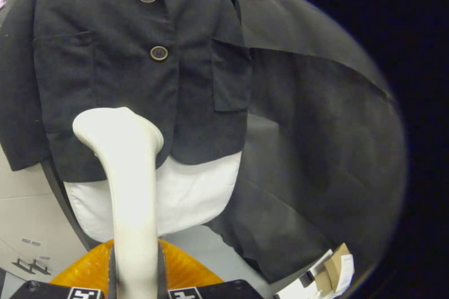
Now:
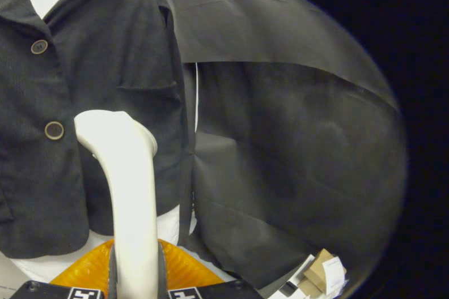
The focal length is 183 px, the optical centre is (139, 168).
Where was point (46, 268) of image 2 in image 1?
[103, 202]
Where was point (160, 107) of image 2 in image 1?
[238, 61]
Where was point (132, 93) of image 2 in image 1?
[220, 44]
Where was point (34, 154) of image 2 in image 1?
[137, 68]
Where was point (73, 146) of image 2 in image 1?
[175, 67]
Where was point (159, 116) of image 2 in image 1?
[236, 67]
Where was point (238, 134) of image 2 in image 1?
[282, 118]
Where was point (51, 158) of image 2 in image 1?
[151, 74]
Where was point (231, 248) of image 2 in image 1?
[256, 234]
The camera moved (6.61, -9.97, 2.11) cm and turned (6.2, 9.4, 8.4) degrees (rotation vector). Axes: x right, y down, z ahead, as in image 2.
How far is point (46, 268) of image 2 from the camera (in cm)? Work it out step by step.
In image 1: (103, 202)
Lens distortion: too large to triangulate
Estimated depth ≈ 23.6 cm
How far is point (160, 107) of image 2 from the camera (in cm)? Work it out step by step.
In image 1: (238, 61)
Lens distortion: too large to triangulate
Estimated depth ≈ 23.9 cm
